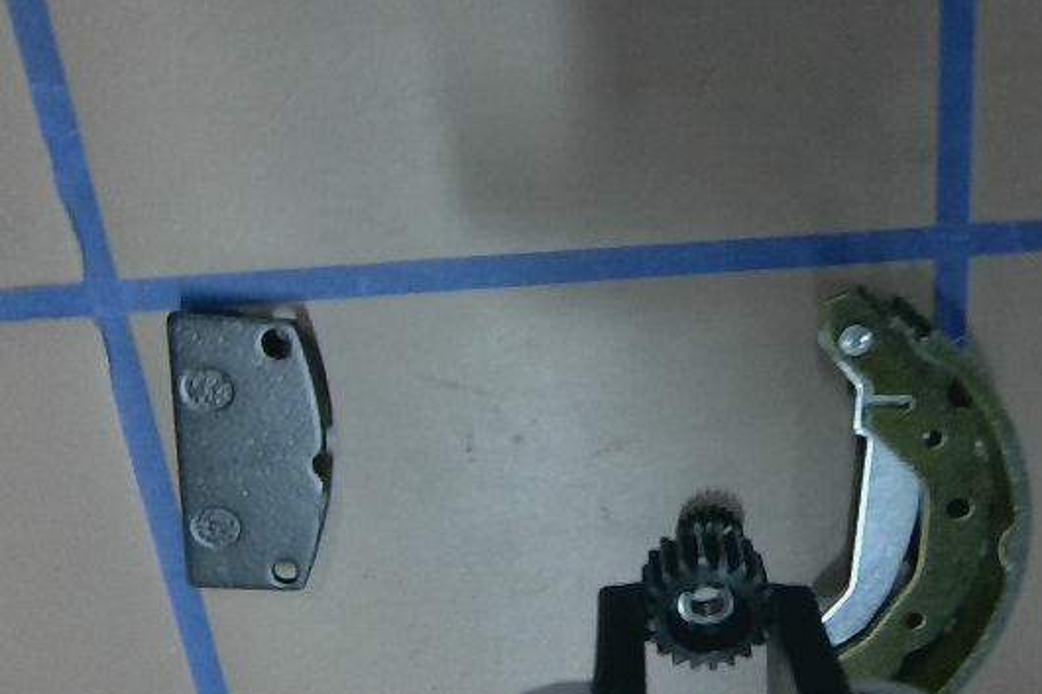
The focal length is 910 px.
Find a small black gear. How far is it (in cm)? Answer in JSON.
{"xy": [704, 578], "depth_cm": 15.4}
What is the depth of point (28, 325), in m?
0.255
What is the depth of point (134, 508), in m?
0.276
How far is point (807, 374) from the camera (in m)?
0.276
